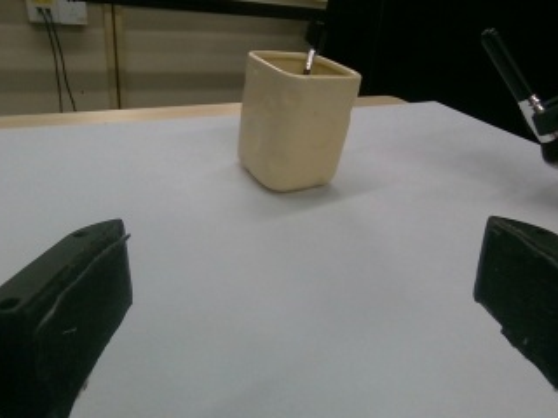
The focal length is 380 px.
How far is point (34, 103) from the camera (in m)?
1.30
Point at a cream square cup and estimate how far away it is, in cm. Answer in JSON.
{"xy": [297, 105], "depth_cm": 29.8}
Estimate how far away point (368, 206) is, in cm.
35.5
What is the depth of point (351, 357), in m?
0.21
